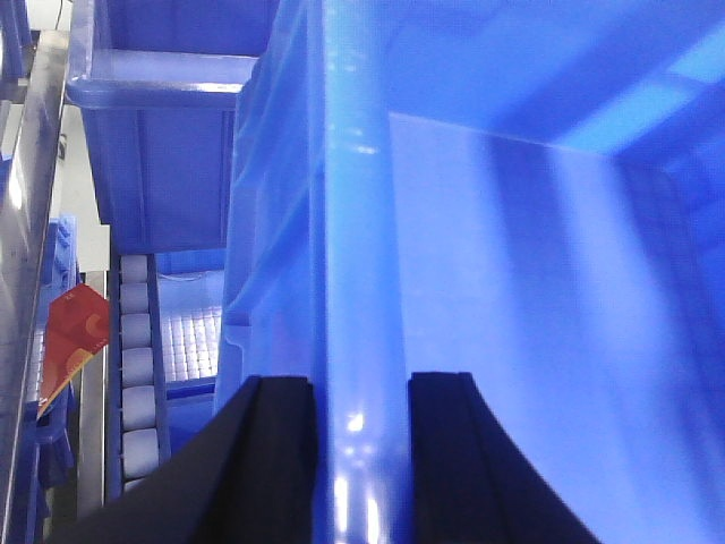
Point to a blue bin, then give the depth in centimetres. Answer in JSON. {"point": [510, 285], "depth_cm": 32.0}
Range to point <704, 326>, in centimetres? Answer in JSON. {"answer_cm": 35.5}
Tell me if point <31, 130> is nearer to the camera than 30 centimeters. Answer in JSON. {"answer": false}
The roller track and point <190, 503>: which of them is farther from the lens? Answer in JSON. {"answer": "roller track"}
